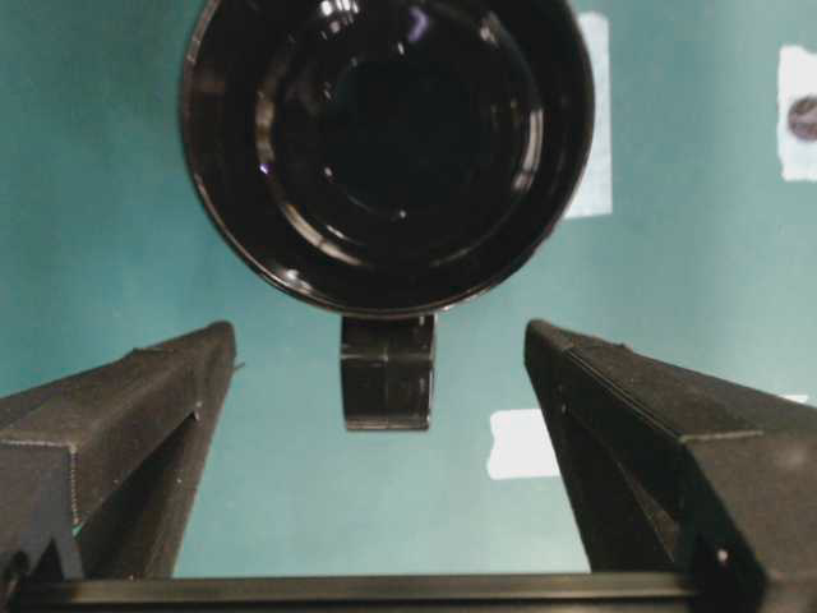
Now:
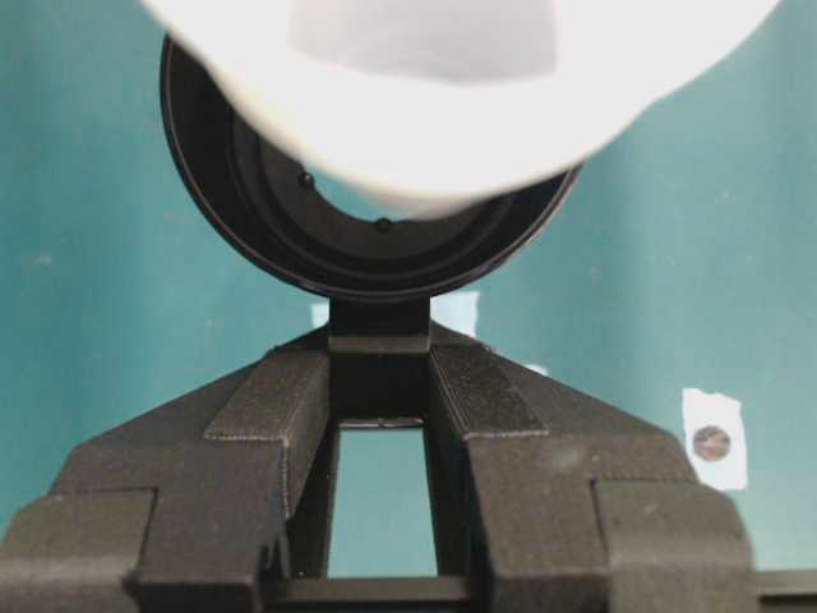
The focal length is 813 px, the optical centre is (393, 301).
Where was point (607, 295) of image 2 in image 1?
out of view
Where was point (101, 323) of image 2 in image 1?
out of view
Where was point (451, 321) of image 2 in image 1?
out of view
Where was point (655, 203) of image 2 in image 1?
out of view
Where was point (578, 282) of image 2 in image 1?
out of view
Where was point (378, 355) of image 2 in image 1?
moved
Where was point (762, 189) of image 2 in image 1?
out of view
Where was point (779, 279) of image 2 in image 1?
out of view
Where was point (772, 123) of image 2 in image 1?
out of view
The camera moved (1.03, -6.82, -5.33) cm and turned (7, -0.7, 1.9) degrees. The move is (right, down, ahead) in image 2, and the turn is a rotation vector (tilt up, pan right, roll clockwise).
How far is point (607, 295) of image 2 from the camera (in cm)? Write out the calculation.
Match in image 1: out of view, so can't triangulate
Estimated depth ≈ 26.3 cm
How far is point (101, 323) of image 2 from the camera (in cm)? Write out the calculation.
Match in image 1: out of view, so can't triangulate
Estimated depth ≈ 27.7 cm
